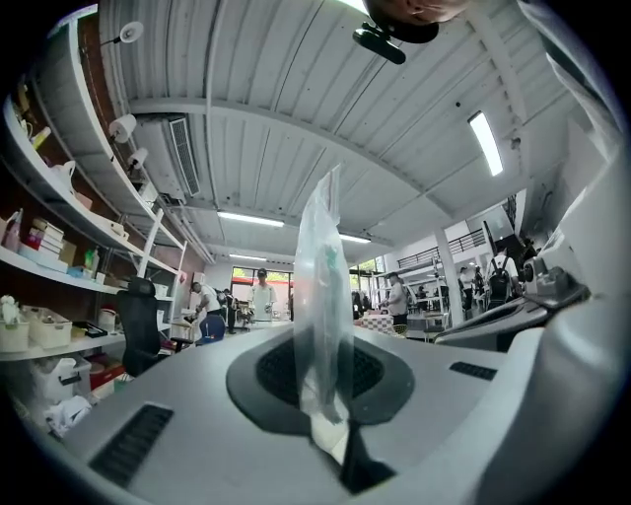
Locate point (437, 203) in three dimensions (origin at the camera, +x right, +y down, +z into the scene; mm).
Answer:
(2412, -920, 2331)

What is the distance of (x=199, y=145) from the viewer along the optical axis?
4.619 ft

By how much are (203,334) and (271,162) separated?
280.5 centimetres

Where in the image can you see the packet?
(321,296)

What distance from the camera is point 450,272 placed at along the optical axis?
2.617 meters

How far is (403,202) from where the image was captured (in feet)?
8.515

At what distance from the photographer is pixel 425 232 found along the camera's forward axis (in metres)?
3.354

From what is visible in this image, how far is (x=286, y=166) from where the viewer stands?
6.335 feet

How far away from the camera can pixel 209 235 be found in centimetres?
376.0

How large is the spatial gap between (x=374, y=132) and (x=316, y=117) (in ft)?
2.281

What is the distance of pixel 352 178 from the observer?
213.8 cm

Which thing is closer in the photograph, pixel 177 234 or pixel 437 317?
pixel 437 317

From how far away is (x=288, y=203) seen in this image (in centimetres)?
271.4

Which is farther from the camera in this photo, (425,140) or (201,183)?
(201,183)

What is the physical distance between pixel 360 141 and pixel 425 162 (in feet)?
3.591

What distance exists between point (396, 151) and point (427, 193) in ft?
3.554

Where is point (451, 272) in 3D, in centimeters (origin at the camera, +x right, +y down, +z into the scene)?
(306.9, 49.2, 259.6)

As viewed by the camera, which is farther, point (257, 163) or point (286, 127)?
point (257, 163)
